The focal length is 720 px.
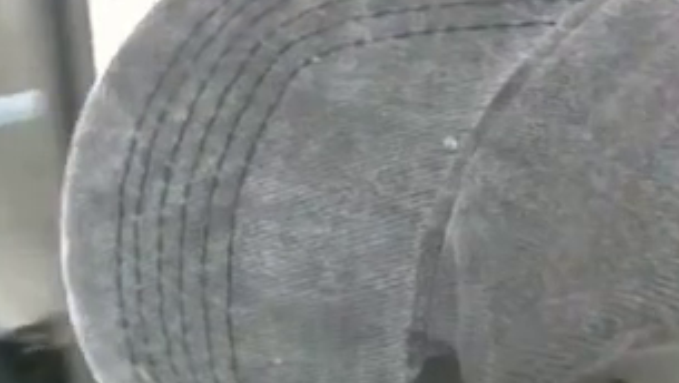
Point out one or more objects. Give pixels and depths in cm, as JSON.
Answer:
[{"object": "stitched brim", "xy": [228, 243], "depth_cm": 12.0}, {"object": "cap", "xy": [628, 152], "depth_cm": 9.6}]

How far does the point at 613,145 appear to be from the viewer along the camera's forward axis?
0.097 m

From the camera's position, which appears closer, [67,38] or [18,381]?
[67,38]

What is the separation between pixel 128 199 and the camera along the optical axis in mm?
121

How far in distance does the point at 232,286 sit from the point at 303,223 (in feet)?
0.053

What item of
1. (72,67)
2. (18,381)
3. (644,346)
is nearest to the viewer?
(644,346)

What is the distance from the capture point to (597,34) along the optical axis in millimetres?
101

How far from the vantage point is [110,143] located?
0.398ft

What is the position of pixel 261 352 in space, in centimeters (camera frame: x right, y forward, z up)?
(-1.3, 11.9, -2.7)

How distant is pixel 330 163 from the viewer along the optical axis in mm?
116

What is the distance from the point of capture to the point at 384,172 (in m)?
0.113

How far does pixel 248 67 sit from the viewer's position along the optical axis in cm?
11.9

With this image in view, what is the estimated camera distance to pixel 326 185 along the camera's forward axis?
0.116 metres

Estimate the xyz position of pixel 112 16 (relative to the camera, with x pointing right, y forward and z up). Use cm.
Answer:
(-7.0, 23.9, 5.4)

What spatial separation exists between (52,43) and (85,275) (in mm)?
141

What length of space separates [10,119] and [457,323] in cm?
90.0
